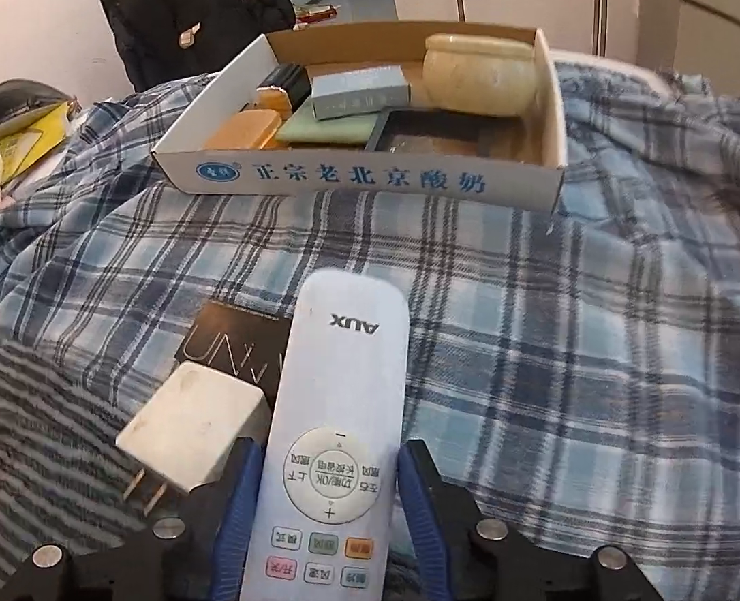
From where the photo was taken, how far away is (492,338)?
171 mm

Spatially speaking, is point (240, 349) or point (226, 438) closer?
point (226, 438)

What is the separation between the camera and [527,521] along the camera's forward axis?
0.13 m

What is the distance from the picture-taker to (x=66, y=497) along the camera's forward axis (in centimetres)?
11.8

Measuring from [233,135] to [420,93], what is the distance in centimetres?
13.5

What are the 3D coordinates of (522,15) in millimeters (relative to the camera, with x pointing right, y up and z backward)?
(590, 1064, -1217)

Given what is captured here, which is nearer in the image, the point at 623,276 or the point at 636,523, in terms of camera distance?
the point at 636,523

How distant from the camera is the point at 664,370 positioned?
5.79 inches

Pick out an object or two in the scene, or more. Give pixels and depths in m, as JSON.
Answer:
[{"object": "cardboard tray", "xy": [368, 180], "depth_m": 0.212}, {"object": "white charger", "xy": [196, 426], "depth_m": 0.138}, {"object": "white remote control", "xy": [327, 487], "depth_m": 0.108}, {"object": "black box", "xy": [230, 344], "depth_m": 0.168}, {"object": "plaid cloth", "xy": [565, 364], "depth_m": 0.158}]

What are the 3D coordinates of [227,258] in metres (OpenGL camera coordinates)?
(-0.079, 0.024, -0.225)

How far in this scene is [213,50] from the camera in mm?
1168

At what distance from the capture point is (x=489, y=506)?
13.1 centimetres

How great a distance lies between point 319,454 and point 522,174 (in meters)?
0.15

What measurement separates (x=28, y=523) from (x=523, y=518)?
0.642ft

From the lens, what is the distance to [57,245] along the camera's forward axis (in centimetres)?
25.6

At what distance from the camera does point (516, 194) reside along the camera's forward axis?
0.19 meters

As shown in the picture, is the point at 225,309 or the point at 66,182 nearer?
the point at 225,309

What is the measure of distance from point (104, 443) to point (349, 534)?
12.3 cm
